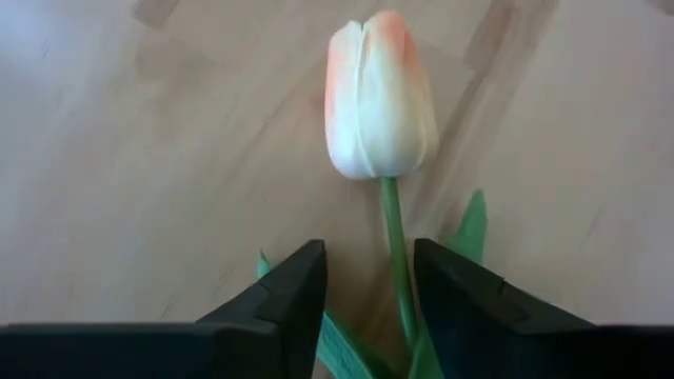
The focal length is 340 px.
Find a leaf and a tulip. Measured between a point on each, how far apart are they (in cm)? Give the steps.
Leaf: pixel (352, 361), depth ≈ 10.0 cm
Tulip: pixel (380, 116), depth ≈ 8.3 cm
Gap in the image plane ≈ 6.8 cm
Depth gap = 10.0 - 8.3 = 1.7 cm
Straight-line distance = √(gap in the image plane² + depth gap²) = √(6.8² + 1.7²) = 7.0 cm
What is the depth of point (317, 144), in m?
0.114
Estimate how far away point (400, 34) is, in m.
0.087
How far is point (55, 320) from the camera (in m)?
0.100
